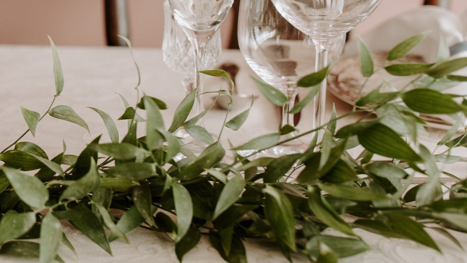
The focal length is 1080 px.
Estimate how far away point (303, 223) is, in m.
0.663
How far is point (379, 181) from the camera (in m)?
0.669
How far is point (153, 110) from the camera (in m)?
0.624
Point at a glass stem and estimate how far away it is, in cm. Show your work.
Location: (323, 86)
Endpoints: (318, 140), (322, 41)
Apparent size = √((322 − 318)² + (140 − 41)²) = 99 px
Physical size ≈ 7.3 cm
Distance = focal length × physical size / apparent size = 1080 × 7.3 / 99 = 79.6 cm
